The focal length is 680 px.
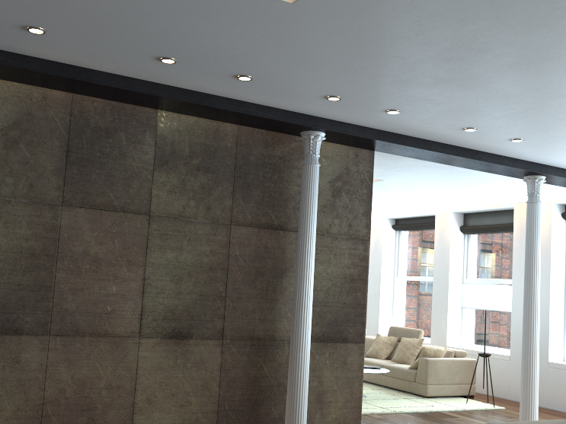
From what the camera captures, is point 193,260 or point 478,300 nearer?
point 193,260

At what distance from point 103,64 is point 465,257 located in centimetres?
865

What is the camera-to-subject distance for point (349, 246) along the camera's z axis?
658 centimetres

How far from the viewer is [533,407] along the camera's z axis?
7293 millimetres

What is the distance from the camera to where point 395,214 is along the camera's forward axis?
42.1ft

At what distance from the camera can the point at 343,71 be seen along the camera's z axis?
471 cm

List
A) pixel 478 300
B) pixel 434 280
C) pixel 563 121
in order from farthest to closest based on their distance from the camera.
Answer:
pixel 434 280 → pixel 478 300 → pixel 563 121

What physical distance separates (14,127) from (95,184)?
0.75 metres

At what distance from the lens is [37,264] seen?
5081 mm

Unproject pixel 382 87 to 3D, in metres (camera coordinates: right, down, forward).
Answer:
(0.73, -0.92, 5.03)

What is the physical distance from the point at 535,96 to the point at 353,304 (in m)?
2.59

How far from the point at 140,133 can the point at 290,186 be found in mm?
1498

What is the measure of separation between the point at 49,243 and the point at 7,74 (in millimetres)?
1295

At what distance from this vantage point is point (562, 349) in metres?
10.1

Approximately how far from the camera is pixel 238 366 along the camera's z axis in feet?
19.3

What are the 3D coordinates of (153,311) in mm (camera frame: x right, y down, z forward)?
(-1068, 823, 5526)

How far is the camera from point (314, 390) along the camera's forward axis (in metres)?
6.27

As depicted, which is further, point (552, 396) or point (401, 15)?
point (552, 396)

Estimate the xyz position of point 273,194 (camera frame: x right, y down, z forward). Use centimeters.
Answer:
(-9, -16, 618)

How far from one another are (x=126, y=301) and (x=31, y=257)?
2.70ft

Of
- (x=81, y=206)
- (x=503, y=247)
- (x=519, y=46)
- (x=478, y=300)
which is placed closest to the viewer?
(x=519, y=46)

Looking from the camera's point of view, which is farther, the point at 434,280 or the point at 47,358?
the point at 434,280

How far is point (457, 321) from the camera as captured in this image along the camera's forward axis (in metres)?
11.8
